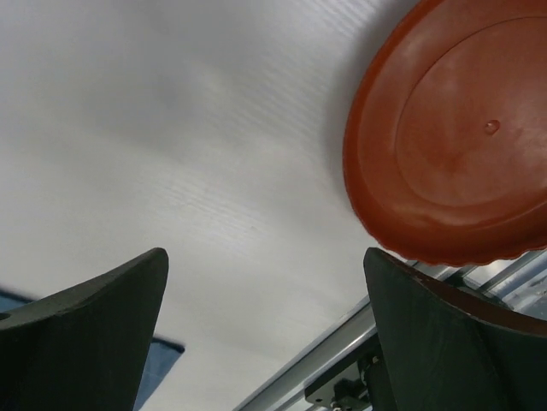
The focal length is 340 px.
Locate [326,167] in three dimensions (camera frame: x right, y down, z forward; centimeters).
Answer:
(3.0, -2.4, 19.3)

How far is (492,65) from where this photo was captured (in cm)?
16.3

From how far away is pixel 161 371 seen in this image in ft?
1.005

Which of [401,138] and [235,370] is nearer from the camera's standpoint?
[401,138]

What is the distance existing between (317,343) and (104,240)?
0.646 feet

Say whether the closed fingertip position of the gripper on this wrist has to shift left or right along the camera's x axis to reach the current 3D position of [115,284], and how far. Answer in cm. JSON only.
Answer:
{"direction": "left", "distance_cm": 4.4}

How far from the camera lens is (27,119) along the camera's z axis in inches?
6.67

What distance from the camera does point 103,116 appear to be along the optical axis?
0.170 m

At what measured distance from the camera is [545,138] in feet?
0.609

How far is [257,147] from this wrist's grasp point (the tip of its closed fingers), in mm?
64

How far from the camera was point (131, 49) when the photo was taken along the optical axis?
0.502 ft

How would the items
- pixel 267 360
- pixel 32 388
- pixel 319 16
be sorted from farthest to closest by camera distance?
1. pixel 267 360
2. pixel 319 16
3. pixel 32 388

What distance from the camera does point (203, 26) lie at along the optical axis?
0.149 metres

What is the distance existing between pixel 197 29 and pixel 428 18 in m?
0.104

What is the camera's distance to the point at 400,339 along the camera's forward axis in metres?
0.110

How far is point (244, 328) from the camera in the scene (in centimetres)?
27.9

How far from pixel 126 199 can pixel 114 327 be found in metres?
0.116

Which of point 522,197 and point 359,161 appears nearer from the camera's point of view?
point 359,161

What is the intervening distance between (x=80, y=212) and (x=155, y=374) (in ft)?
0.608

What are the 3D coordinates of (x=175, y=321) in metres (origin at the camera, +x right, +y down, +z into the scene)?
(-0.079, 0.091, 0.268)

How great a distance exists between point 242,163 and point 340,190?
6.1cm

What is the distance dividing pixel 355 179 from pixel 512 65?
0.305 feet

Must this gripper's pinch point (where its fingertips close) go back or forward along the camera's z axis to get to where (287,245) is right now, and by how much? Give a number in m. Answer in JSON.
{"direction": "forward", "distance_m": 0.077}

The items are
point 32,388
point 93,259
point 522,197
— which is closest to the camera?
point 32,388

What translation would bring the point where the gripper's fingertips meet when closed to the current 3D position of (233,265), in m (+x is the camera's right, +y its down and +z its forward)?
(-0.024, 0.020, 0.086)

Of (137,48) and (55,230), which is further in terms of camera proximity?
(55,230)

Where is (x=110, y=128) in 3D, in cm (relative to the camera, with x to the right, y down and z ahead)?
(-8.5, -4.2, 17.4)
